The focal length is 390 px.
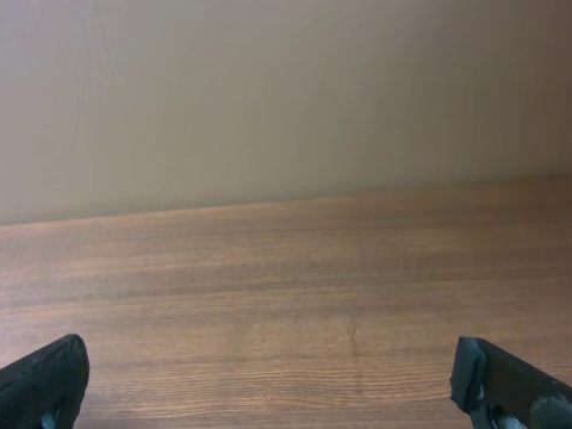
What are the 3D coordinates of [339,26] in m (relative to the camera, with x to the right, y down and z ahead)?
(0.072, -0.257, 0.528)

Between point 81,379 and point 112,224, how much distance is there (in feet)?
1.826

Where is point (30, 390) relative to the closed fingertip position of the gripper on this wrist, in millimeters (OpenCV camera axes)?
(-45, -2, -24)

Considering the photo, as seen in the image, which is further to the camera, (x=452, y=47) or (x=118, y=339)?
(x=452, y=47)

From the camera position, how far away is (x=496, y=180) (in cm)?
62.9

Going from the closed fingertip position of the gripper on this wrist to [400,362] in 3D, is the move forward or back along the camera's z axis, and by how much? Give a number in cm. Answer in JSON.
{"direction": "forward", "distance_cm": 22.3}

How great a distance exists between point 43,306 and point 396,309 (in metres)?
0.381

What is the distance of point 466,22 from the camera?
0.530 m

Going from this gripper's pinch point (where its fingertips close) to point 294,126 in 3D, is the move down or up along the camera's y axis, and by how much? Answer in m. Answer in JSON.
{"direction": "up", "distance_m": 0.168}

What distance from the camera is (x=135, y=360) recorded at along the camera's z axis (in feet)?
1.121

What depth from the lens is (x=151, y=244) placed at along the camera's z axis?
0.529 metres

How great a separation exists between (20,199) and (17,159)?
72 millimetres

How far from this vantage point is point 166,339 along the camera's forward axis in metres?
0.364

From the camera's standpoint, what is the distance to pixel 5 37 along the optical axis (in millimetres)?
517

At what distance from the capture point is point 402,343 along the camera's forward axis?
1.104ft

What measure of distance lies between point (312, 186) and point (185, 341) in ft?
1.141

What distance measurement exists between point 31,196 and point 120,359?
423 mm

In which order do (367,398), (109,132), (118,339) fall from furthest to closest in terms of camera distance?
(109,132), (118,339), (367,398)

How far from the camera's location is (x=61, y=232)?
1.916 feet

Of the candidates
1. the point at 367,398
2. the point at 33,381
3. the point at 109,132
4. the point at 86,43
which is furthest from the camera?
the point at 109,132

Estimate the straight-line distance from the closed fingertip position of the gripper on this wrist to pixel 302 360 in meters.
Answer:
0.250

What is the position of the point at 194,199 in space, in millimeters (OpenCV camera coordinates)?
(-151, -25, 636)

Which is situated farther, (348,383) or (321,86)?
(321,86)

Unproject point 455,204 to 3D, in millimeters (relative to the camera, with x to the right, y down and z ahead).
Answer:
(245, -15, 563)

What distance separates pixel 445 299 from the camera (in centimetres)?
38.3

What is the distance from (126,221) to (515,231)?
1.803 feet

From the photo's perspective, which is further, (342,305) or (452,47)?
(452,47)
